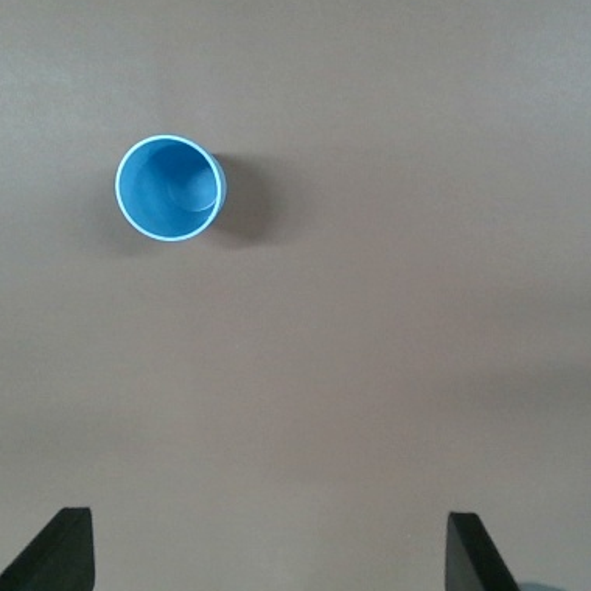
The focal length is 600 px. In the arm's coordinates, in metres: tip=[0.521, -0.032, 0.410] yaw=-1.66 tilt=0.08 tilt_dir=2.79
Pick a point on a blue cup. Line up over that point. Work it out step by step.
Blue cup: at (171, 187)
Spot straight below the gripper: (308, 283)
Gap right in the image ~ -0.124 m
Gap up in the image ~ 0.091 m
Image right, in the arm's axes = (cos(yaw), sin(yaw)) = (cos(-1.66), sin(-1.66)) = (-0.089, -0.996)
Image up, in the arm's axes = (-sin(yaw), cos(yaw)) = (0.996, -0.089)
Move = gap right * image right + gap up * image up = -0.124 * (-0.089, -0.996) + 0.091 * (0.996, -0.089) = (0.102, 0.115) m
Goal = tip + move = (0.521, -0.032) + (0.102, 0.115) = (0.623, 0.083) m
Length of the move = sqrt(0.102**2 + 0.115**2) = 0.154 m
Lined up to begin with (within 0.02 m)? 0.154 >= 0.02, so no
